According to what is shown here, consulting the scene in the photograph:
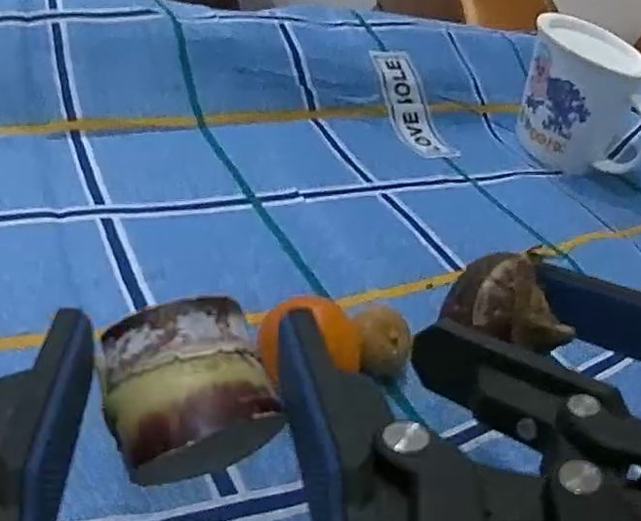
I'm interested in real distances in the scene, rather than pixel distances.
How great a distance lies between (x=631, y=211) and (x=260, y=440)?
1.237 ft

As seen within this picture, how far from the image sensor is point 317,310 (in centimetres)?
20.6

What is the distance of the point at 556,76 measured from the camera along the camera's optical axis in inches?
15.52

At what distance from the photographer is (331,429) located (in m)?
0.09

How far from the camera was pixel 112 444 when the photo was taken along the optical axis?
0.17m

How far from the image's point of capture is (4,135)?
0.29m

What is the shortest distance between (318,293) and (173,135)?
0.14m

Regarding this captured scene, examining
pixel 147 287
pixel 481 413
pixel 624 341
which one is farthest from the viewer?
pixel 147 287

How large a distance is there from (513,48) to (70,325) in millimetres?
491

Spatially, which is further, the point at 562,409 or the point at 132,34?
the point at 132,34

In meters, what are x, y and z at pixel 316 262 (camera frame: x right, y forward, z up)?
(-0.002, 0.275, -0.001)

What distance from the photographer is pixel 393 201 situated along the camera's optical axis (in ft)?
1.09

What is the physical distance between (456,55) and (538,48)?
0.239 ft

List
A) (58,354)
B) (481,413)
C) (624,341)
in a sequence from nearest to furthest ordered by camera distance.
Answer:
(58,354), (481,413), (624,341)

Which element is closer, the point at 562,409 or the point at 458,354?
the point at 562,409

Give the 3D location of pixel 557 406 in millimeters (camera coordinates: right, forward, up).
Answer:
(52, 119, -32)

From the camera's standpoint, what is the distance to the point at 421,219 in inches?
12.80

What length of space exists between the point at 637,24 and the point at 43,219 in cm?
290.1

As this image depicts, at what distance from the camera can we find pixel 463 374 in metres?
0.14

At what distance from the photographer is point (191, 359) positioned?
0.346 feet

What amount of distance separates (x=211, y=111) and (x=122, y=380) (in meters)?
0.28

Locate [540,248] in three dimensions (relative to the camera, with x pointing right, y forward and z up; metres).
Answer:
(0.127, 0.326, 0.004)

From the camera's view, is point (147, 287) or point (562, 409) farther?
point (147, 287)
